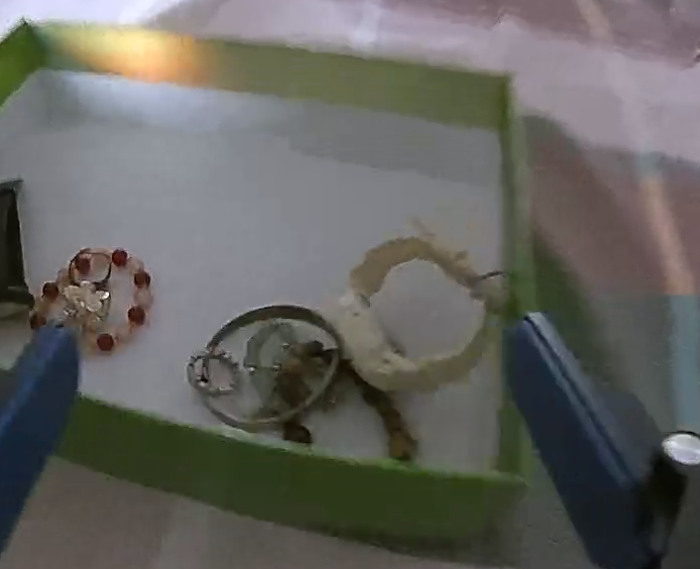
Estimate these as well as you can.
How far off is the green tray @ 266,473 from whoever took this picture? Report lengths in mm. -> 173 millimetres.
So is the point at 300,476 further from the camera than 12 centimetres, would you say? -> Yes.
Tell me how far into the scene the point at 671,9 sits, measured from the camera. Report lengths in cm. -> 53.4 centimetres.
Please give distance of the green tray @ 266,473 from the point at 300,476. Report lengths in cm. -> 1.0 centimetres.
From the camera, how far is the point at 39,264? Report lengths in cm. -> 27.8 centimetres.
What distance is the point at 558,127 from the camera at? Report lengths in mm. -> 380 millimetres.
